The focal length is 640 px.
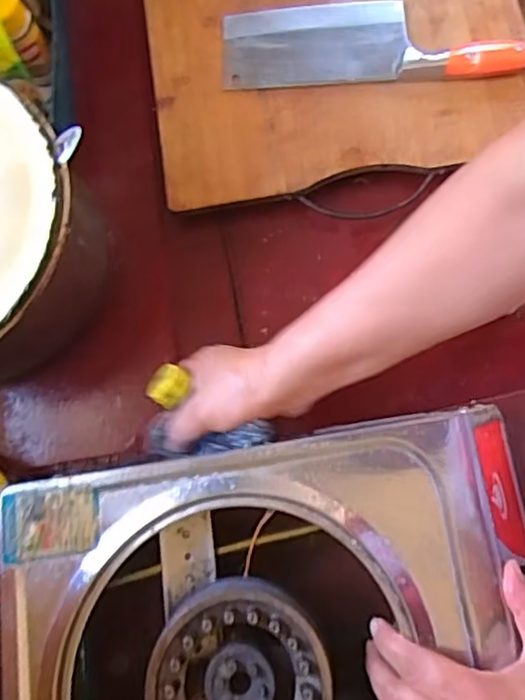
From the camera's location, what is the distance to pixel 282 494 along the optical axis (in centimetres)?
46.1

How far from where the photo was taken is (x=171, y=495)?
462 mm

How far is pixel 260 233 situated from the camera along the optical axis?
0.610 meters

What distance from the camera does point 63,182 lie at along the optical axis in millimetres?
441

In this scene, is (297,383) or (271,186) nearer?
(297,383)

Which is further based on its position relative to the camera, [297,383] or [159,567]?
[159,567]

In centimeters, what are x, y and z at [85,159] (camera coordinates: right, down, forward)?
(-17.3, -19.2, 61.9)

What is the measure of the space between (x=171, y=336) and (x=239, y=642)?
0.866 feet

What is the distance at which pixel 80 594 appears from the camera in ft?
1.540

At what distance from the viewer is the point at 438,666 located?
42.6 cm

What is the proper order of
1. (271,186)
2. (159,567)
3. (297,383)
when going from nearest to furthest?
1. (297,383)
2. (159,567)
3. (271,186)

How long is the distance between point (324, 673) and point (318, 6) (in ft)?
1.820

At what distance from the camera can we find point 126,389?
23.52 inches

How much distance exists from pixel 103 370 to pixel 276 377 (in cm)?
21.0

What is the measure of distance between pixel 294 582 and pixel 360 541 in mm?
112

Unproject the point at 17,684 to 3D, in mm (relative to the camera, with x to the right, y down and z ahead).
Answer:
(-154, 206, 457)

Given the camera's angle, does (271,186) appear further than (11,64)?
Yes

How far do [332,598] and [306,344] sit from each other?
0.708 ft

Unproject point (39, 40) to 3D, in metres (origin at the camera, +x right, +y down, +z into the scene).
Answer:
(-0.208, -0.291, 0.569)

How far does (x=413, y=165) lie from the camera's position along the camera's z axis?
1.852ft

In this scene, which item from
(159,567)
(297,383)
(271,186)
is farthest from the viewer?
(271,186)

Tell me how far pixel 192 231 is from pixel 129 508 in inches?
10.73

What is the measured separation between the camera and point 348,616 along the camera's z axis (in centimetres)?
52.0
